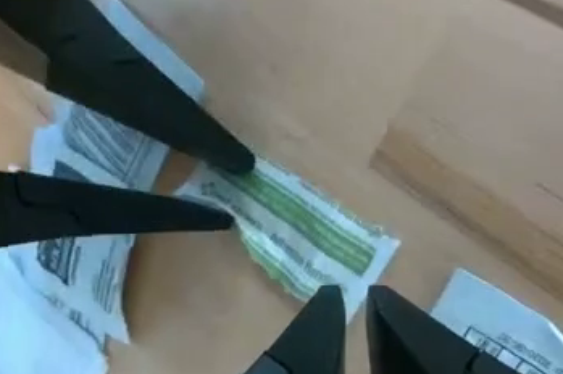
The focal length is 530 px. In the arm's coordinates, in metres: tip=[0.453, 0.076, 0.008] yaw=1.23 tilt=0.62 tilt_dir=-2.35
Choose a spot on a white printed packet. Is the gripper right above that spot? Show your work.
White printed packet: at (315, 249)
Going straight down, the gripper lands at: (393, 303)
Gap right in the image: about -0.020 m
Gap up in the image: about 0.011 m
Image right, in the arm's axes = (cos(yaw), sin(yaw)) = (cos(1.23), sin(1.23)) = (0.334, 0.942)
Image up, in the arm's axes = (-sin(yaw), cos(yaw)) = (-0.942, 0.334)
Move = gap right * image right + gap up * image up = -0.020 * (0.334, 0.942) + 0.011 * (-0.942, 0.334) = (-0.017, -0.015) m
Goal = tip + move = (0.453, 0.076) + (-0.017, -0.015) = (0.436, 0.061) m
Distance to move = sqrt((-0.017)^2 + (-0.015)^2) = 0.023 m
Lined up (within 0.02 m)? 0.023 >= 0.02, so no
